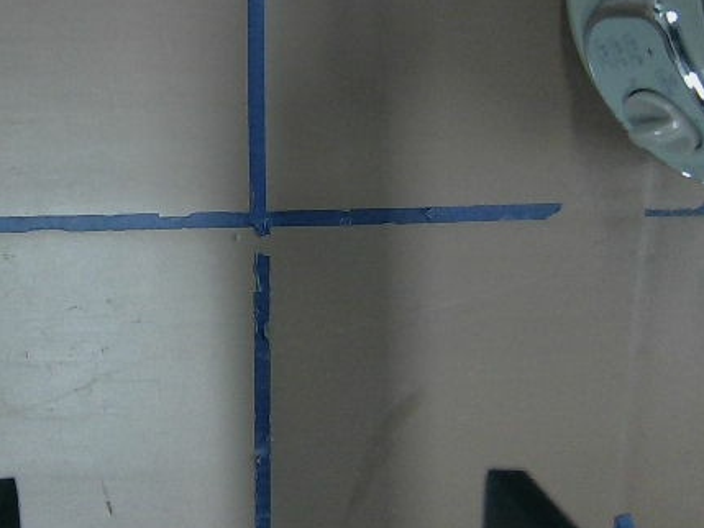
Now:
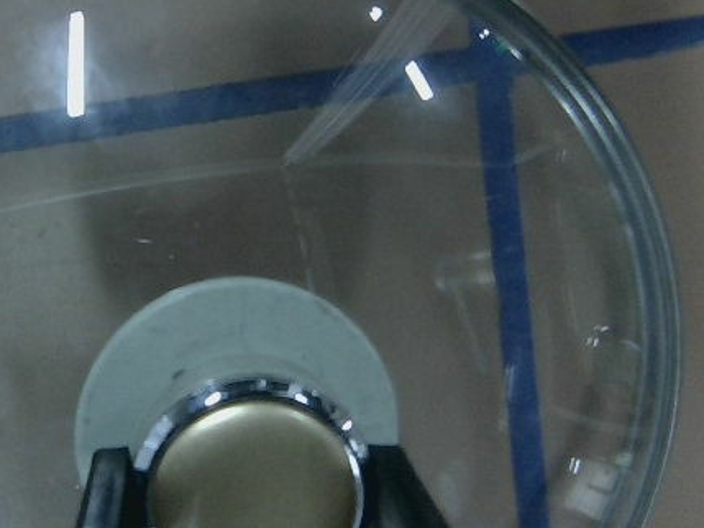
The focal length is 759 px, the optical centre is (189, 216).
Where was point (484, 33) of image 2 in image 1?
out of view
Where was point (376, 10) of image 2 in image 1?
out of view
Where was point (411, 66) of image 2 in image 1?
out of view
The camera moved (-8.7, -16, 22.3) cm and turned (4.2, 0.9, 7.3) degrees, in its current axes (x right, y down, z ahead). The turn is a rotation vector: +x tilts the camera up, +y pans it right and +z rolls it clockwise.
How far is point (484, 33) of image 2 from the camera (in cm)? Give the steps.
In image 1: out of view, so can't triangulate
Depth: about 21.1 cm
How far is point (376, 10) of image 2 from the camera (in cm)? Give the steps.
In image 1: out of view, so can't triangulate
Depth: about 21.0 cm
